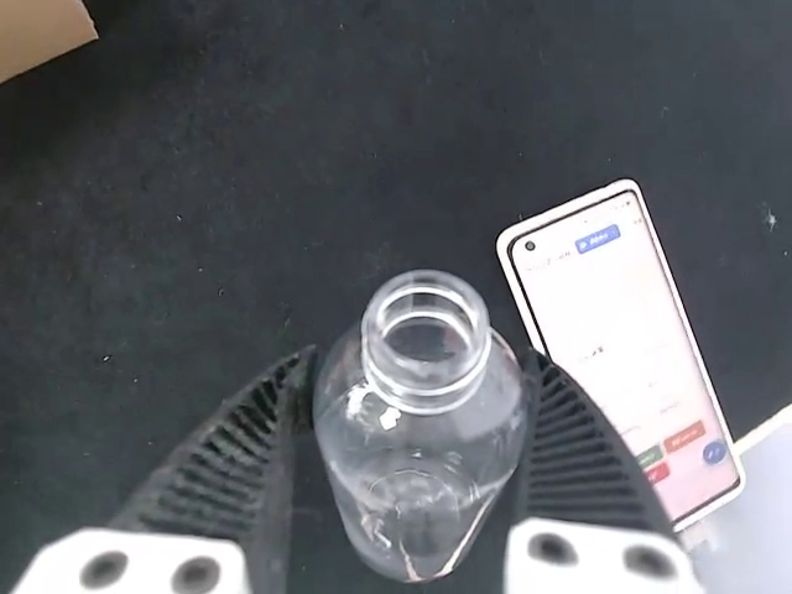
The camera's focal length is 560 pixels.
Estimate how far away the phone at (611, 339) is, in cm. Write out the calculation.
Physical size ≈ 16.1 cm
Opposite edges: (562, 205), (682, 528)
Size in the image = √((682 - 562)² + (528 - 205)²) = 345 px
Depth = focal length × physical size / size in the image = 560 × 16.1 / 345 = 26.1 cm
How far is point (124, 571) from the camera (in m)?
0.074
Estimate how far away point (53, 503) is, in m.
0.211
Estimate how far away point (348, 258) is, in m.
0.233
